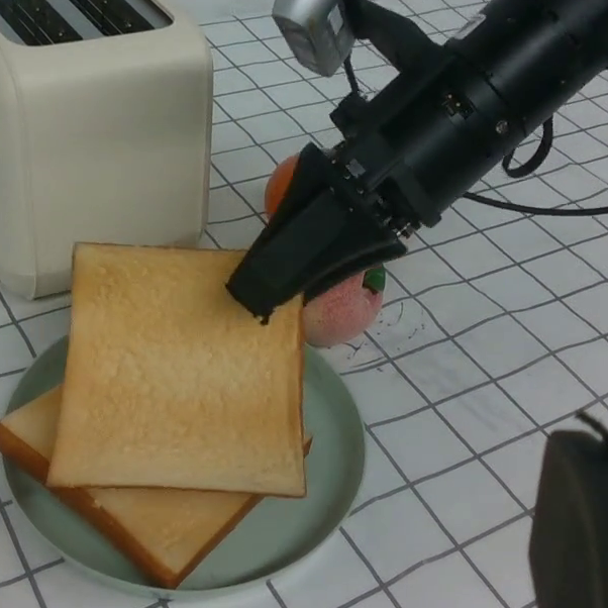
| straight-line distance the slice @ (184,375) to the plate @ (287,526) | 9 centimetres. |
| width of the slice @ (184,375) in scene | 11 centimetres. |
